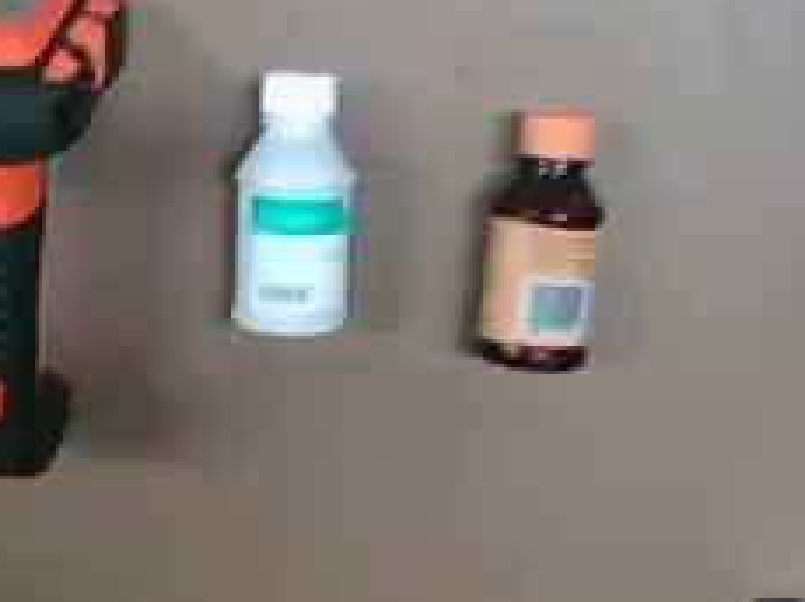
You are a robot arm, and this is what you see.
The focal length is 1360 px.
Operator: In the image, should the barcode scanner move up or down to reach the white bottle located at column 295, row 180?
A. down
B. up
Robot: A.
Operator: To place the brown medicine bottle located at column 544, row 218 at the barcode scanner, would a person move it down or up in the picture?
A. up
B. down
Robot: A.
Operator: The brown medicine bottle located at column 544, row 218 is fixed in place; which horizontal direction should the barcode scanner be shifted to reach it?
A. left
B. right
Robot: B.
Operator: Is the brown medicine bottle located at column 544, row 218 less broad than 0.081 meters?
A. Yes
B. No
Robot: A.
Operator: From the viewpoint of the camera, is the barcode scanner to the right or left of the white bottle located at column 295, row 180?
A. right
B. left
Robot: B.
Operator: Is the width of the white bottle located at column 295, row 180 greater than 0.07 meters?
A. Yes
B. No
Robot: B.
